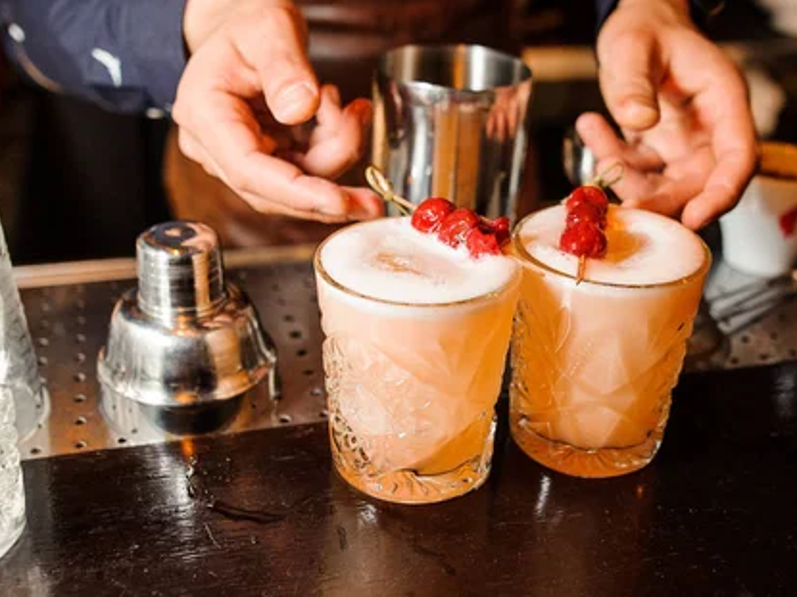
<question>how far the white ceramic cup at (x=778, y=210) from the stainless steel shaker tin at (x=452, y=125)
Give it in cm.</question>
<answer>18.5 cm</answer>
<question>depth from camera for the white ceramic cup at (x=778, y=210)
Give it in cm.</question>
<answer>80.7 cm</answer>
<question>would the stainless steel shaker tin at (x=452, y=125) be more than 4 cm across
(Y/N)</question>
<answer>Y</answer>
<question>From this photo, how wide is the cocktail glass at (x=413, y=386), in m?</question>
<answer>0.071 m</answer>
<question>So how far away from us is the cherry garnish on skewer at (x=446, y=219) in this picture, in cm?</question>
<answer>63.7 cm</answer>
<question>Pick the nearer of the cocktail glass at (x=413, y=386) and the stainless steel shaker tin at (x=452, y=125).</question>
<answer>the cocktail glass</answer>
